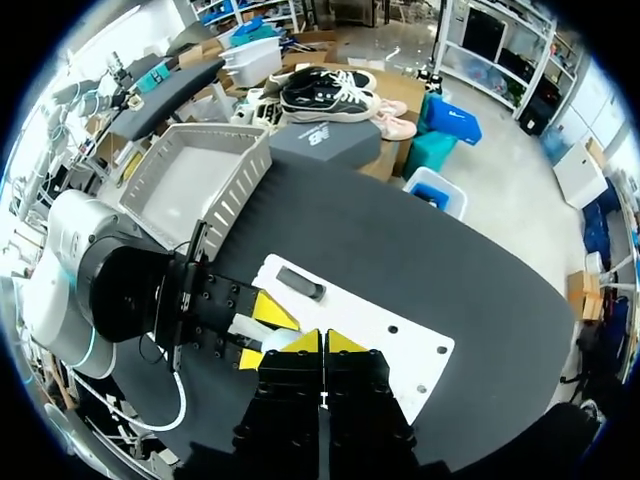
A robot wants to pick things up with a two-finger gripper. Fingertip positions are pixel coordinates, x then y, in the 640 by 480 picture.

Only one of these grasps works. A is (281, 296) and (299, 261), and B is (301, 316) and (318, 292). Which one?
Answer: A

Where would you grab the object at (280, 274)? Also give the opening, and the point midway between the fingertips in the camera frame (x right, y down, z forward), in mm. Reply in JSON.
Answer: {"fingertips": [[296, 299], [311, 272]], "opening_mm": 42, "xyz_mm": [-27, 46, 274]}

